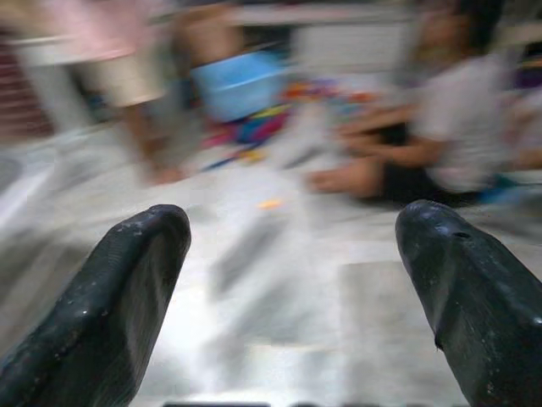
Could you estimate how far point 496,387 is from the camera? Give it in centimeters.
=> 6.2 centimeters
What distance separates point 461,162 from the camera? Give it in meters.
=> 1.048 meters
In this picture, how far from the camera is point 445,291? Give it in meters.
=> 0.076 meters
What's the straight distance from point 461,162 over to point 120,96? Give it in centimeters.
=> 105.0 centimeters
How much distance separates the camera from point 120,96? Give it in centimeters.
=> 102.1 centimeters
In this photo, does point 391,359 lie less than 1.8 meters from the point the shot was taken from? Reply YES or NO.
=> YES
